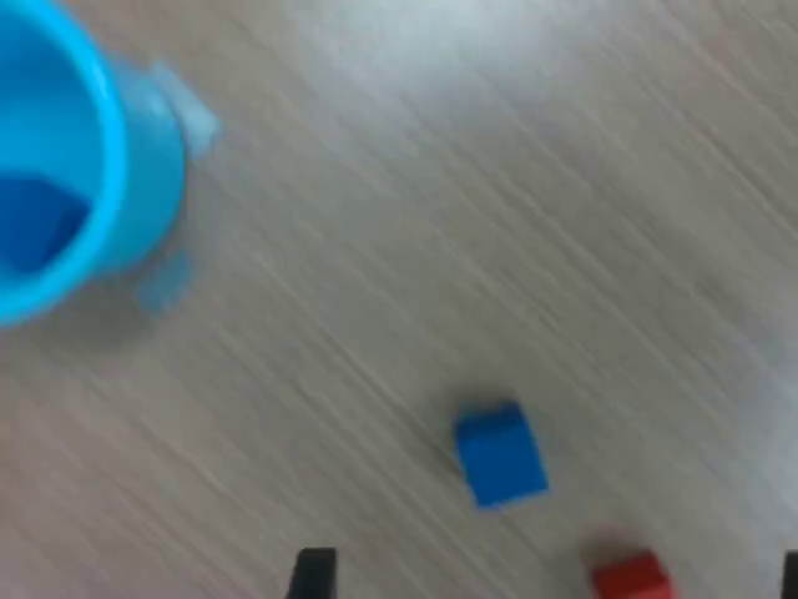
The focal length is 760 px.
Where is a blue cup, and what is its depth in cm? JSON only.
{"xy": [74, 175], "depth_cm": 26.9}
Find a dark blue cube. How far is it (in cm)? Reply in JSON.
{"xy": [35, 224], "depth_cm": 24.6}
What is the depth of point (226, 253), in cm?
27.6
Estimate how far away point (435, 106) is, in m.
0.265
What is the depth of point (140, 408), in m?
0.286
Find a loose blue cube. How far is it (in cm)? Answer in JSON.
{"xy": [498, 454], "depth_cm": 25.4}
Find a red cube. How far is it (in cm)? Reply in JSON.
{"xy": [629, 578], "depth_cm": 27.0}
